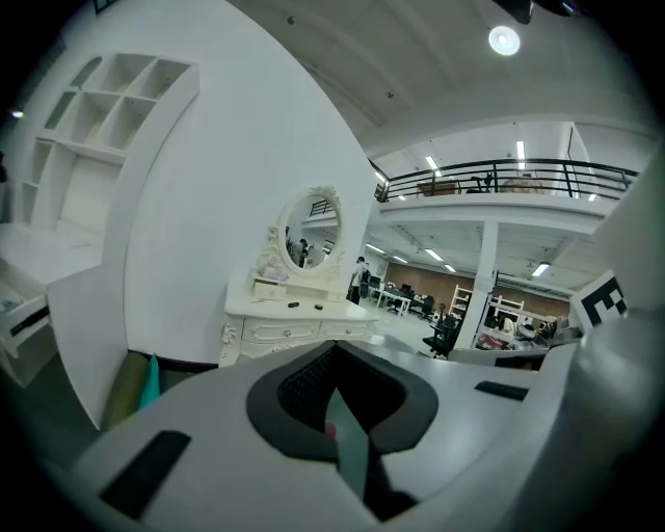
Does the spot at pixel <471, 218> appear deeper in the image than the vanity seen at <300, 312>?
yes
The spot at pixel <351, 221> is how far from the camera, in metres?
1.328m
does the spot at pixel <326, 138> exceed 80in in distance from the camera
no
